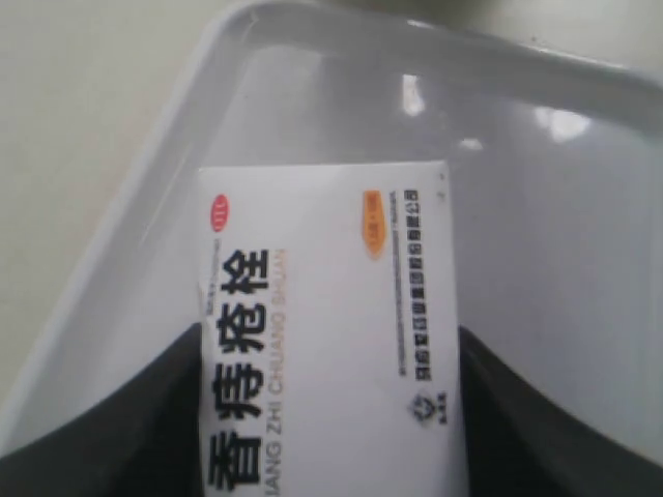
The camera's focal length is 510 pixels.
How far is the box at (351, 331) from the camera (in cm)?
9.5
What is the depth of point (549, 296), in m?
0.16
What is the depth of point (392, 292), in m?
0.10
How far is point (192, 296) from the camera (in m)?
0.17
